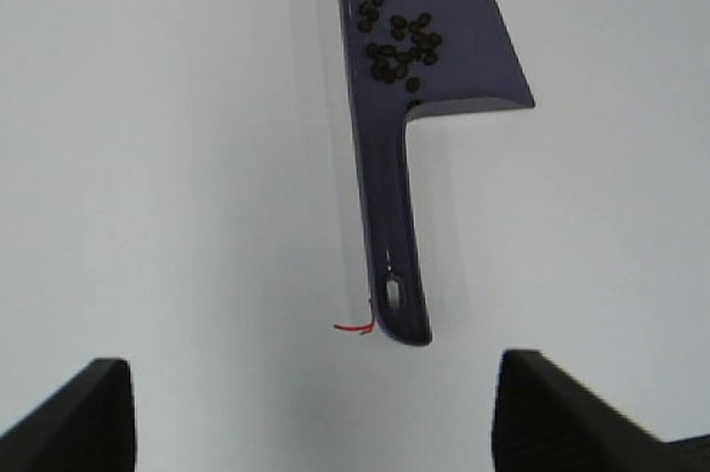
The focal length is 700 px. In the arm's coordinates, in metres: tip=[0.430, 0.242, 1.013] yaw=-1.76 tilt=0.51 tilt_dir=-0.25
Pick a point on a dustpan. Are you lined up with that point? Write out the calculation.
Dustpan: pixel (392, 215)
Spot straight below the gripper: (282, 347)
Error right in the image ≈ 0.065 m
Error up in the image ≈ 0.078 m
Image right, in the arm's axes = (cos(yaw), sin(yaw)) = (cos(-1.76), sin(-1.76)) = (-0.188, -0.982)
Image up, in the arm's axes = (-sin(yaw), cos(yaw)) = (0.982, -0.188)
Move = error right × image right + error up × image up = 0.065 × (-0.188, -0.982) + 0.078 × (0.982, -0.188) = (0.064, -0.078) m
Target = tip + move = (0.430, 0.242) + (0.064, -0.078) = (0.494, 0.164) m
Length of the move = √(0.064² + (-0.078)²) = 0.101 m
Lined up (within 0.02 m)? 0.101 ≥ 0.02, so no
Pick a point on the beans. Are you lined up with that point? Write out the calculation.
Beans: pixel (400, 36)
Spot straight below the gripper: (282, 347)
Error right in the image ≈ 0.070 m
Error up in the image ≈ 0.193 m
Image right, in the arm's axes = (cos(yaw), sin(yaw)) = (cos(-1.76), sin(-1.76)) = (-0.188, -0.982)
Image up, in the arm's axes = (-sin(yaw), cos(yaw)) = (0.982, -0.188)
Move = error right × image right + error up × image up = 0.070 × (-0.188, -0.982) + 0.193 × (0.982, -0.188) = (0.176, -0.105) m
Target = tip + move = (0.430, 0.242) + (0.176, -0.105) = (0.606, 0.137) m
Length of the move = √(0.176² + (-0.105)²) = 0.205 m
Lined up (within 0.02 m)? 0.205 ≥ 0.02, so no
